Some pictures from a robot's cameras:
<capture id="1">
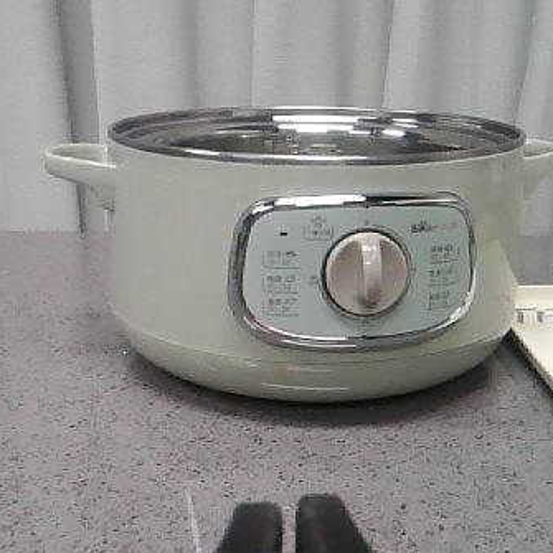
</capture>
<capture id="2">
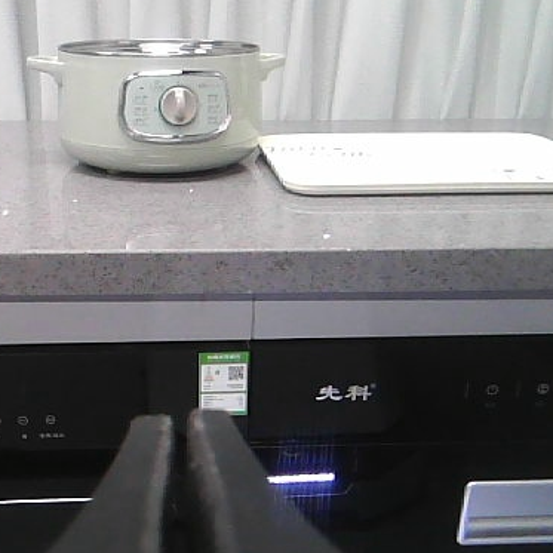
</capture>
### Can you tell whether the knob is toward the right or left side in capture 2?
left

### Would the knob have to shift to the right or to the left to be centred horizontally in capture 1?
left

